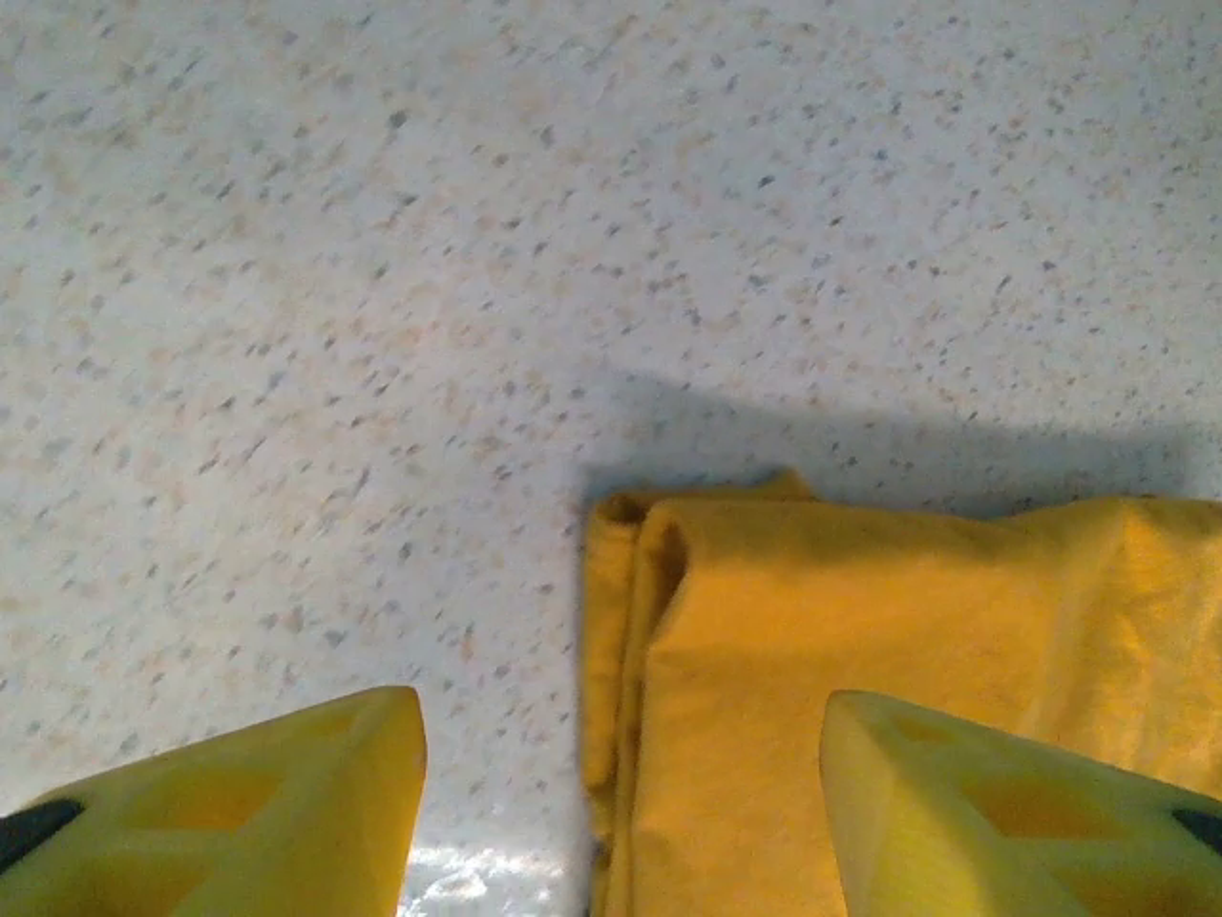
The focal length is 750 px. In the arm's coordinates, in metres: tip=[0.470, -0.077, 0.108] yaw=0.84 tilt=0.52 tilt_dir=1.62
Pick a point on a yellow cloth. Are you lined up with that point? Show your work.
Yellow cloth: at (1062, 625)
Spot straight below the gripper: (478, 557)
Gap right in the picture ≈ 0.154 m
Gap up in the picture ≈ -0.025 m
Picture right, in the arm's axes = (cos(yaw), sin(yaw)) = (cos(0.84), sin(0.84)) = (0.667, 0.745)
Picture up, in the arm's axes = (-sin(yaw), cos(yaw)) = (-0.745, 0.667)
Move = gap right × picture right + gap up × picture up = 0.154 × (0.667, 0.745) + (-0.025) × (-0.745, 0.667) = (0.121, 0.098) m
New position = tip + move = (0.470, -0.077) + (0.121, 0.098) = (0.591, 0.021) m
Length of the move = √(0.121² + 0.098²) = 0.156 m
Lined up (within 0.02 m)? 0.156 ≥ 0.02, so no
